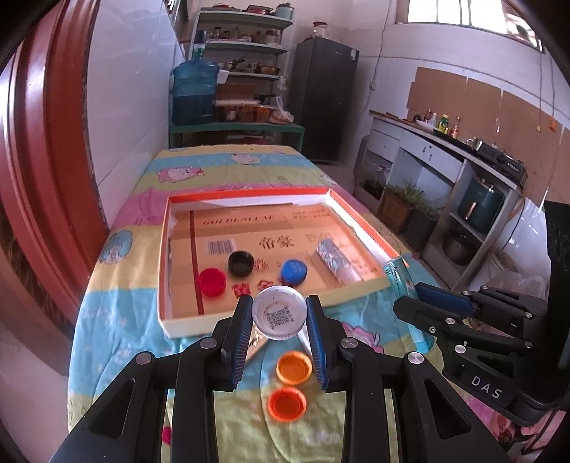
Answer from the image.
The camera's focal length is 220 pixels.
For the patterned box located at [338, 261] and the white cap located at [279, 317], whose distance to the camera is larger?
patterned box

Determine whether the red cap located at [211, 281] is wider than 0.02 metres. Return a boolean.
True

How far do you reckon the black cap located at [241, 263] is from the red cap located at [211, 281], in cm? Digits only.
4.3

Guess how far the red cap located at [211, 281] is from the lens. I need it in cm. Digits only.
22.6

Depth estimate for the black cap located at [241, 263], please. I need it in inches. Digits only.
10.0

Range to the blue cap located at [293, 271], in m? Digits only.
0.253

